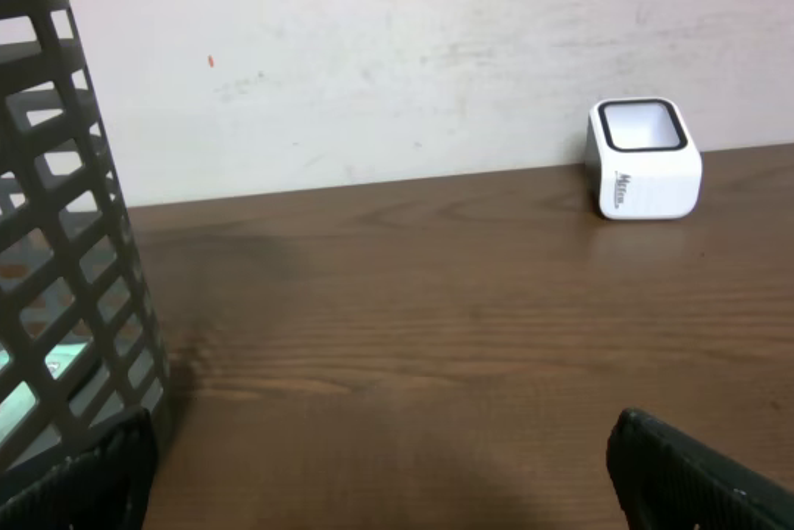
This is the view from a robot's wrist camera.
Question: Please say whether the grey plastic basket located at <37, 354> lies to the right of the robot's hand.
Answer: no

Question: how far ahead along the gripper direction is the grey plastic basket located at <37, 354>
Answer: 78 mm

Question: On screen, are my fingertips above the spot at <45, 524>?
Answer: yes

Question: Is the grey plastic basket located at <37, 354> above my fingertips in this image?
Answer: yes

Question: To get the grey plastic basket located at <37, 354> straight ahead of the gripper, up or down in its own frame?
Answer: down

